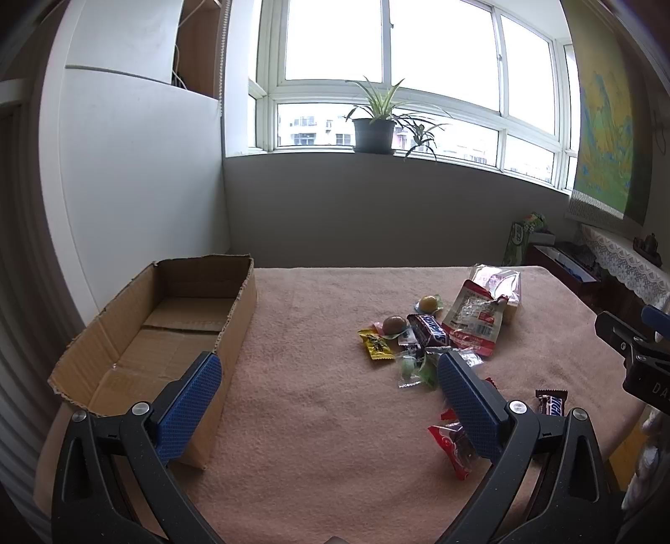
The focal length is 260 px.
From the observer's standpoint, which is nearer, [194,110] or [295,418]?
[295,418]

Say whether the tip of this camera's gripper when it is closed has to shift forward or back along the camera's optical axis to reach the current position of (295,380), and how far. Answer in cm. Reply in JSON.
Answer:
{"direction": "forward", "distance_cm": 10.2}

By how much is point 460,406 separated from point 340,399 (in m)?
0.15

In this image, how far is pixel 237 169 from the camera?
750mm

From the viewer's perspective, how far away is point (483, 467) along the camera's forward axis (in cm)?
13.6

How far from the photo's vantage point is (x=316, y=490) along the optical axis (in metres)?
0.14

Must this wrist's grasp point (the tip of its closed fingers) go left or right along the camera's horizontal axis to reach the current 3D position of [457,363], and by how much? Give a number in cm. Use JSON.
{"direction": "right", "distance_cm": 5.1}

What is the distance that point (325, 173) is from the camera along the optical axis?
77.3 cm

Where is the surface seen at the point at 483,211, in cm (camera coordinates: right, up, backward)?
(59.1, 25.4, -84.2)

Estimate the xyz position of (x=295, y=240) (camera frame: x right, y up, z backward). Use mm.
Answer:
(-119, 127, -873)

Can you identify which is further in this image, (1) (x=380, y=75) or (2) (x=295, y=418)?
(1) (x=380, y=75)

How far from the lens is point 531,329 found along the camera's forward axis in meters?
0.28

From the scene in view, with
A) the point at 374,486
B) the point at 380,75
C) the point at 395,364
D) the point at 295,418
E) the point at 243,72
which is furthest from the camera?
the point at 380,75

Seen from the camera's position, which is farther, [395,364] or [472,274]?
[472,274]

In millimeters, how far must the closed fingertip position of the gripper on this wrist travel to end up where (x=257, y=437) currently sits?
119

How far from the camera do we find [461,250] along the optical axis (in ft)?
3.00

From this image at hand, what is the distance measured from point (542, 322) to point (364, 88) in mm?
773

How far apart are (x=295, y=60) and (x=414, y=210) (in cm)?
121.5

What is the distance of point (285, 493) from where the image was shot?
0.13 meters

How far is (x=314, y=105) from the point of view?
4.255 feet

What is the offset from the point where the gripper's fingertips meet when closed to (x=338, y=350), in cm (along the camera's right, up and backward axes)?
(0.9, -4.4, -14.3)

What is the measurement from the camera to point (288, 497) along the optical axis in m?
0.13

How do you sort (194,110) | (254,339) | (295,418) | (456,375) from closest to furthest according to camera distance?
(456,375) → (295,418) → (254,339) → (194,110)

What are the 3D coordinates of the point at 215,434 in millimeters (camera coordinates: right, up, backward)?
(-94, -128, -166)

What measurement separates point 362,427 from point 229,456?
0.11 meters

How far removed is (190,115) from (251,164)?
28.7cm

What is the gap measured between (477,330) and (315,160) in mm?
684
